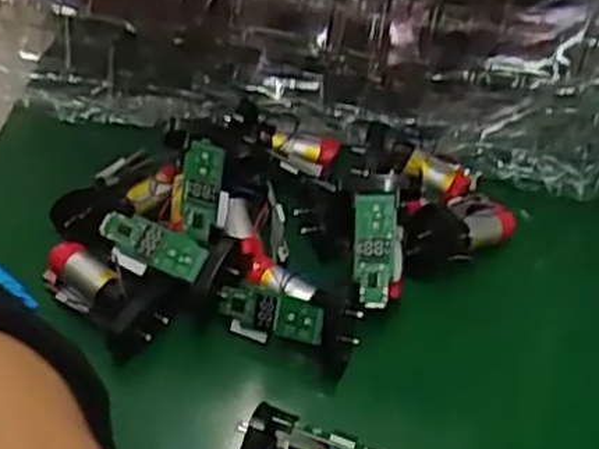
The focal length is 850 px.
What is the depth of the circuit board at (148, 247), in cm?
31.8
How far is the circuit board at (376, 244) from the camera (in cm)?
31.9
